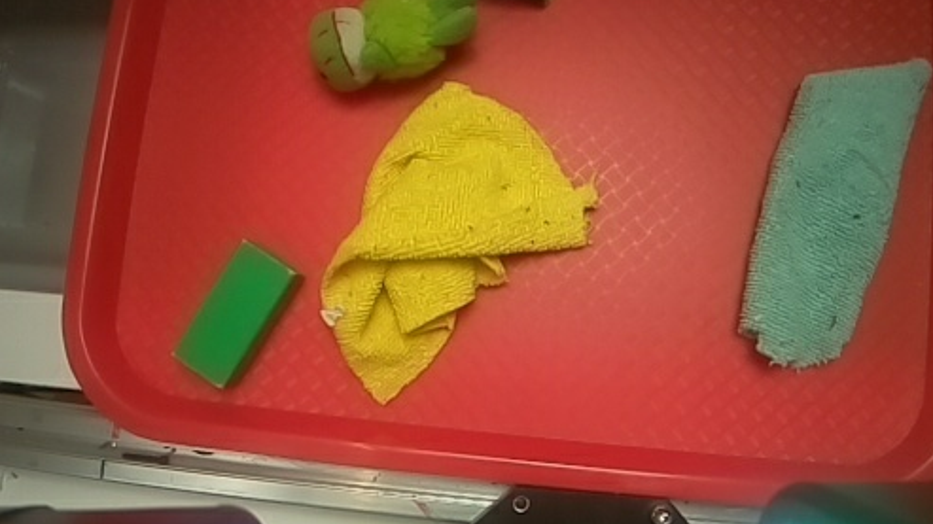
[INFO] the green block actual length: 0.063 metres
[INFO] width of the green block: 0.033 metres
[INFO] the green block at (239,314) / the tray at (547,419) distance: 0.147 metres
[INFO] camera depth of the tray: 0.286 metres
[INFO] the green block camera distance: 0.279 metres
